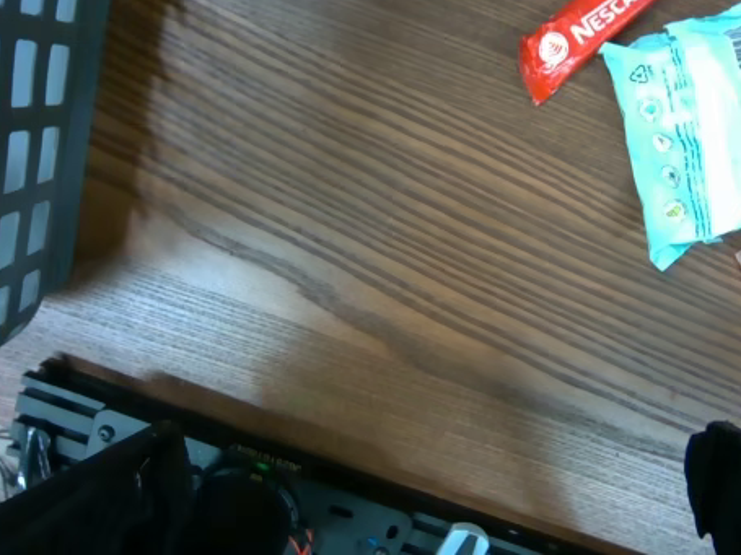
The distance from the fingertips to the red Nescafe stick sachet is 9.0 inches.
